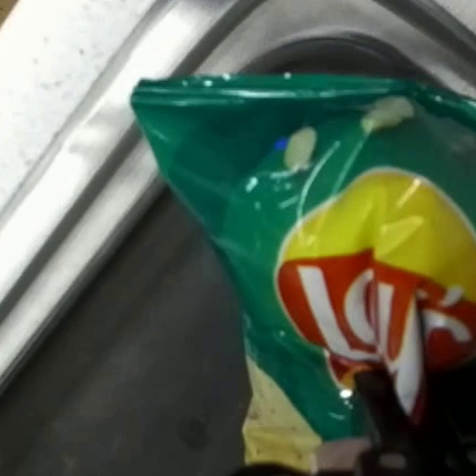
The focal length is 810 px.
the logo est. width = 36 millimeters.
